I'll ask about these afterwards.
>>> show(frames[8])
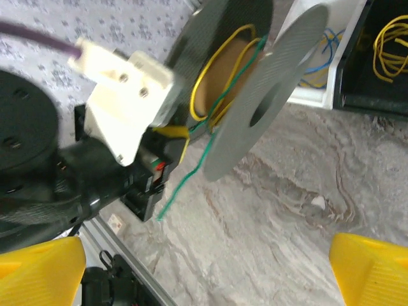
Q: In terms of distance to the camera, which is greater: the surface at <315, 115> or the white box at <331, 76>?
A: The surface at <315, 115>.
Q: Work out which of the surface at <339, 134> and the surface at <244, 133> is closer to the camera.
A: The surface at <244, 133>.
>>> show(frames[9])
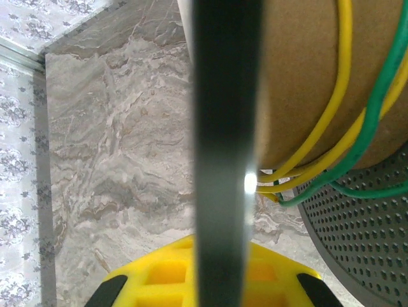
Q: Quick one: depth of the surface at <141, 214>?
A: 38.1 cm.
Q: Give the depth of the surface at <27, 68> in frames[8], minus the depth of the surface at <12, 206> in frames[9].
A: 8.7 cm.
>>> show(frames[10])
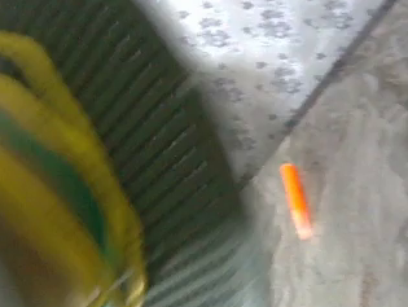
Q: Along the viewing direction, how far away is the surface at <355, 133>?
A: 57.3 cm.
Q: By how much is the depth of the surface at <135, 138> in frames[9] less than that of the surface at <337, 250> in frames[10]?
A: 9.6 cm.
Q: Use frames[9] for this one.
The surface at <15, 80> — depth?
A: 53.8 cm.
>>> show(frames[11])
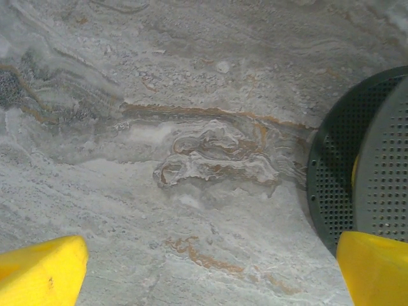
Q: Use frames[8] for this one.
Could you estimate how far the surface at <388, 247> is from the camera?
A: 7.7 cm.
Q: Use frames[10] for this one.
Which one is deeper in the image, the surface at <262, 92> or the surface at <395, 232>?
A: The surface at <262, 92>.
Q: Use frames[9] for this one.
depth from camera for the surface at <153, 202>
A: 37.5 cm.
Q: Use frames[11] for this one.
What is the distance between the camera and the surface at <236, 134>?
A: 21.1 cm.
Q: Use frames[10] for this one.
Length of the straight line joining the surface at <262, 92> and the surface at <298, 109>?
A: 6.4 cm.
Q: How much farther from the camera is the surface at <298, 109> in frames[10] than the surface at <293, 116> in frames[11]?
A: 56.3 cm.
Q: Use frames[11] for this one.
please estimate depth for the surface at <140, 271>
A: 21.1 cm.
